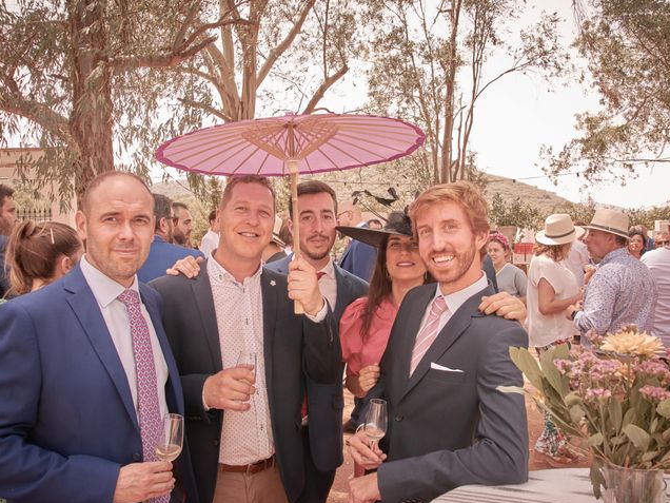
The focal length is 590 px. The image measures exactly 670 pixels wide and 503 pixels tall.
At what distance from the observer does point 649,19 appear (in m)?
18.8

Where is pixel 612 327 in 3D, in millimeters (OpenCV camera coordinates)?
(2381, 651, 5058)

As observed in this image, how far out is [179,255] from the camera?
4.69 m

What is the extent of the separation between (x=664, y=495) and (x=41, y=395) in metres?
2.07

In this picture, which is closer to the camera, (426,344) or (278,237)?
(426,344)

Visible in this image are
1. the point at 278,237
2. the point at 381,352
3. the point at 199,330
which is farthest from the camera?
the point at 278,237

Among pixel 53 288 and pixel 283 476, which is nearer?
pixel 53 288

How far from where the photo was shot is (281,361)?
116 inches

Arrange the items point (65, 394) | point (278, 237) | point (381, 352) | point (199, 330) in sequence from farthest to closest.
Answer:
point (278, 237) → point (381, 352) → point (199, 330) → point (65, 394)

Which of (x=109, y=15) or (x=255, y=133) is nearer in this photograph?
(x=255, y=133)

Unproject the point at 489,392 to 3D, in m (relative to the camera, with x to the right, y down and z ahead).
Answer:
(0.55, 0.50, 2.09)

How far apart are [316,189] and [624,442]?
2.90 m

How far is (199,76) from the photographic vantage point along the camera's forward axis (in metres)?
12.5

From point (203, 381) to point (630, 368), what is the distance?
5.85ft

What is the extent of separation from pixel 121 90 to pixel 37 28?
1.33 metres

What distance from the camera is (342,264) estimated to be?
625 cm

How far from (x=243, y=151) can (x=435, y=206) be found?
52.3 inches

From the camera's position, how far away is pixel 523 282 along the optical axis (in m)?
7.98

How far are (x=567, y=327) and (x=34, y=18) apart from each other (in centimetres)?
784

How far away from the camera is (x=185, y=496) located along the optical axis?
270 centimetres

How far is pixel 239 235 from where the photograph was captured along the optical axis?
3029mm

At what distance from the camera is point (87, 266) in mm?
2387

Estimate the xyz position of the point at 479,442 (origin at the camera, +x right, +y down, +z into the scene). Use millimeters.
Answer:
(504, 663, 2050)
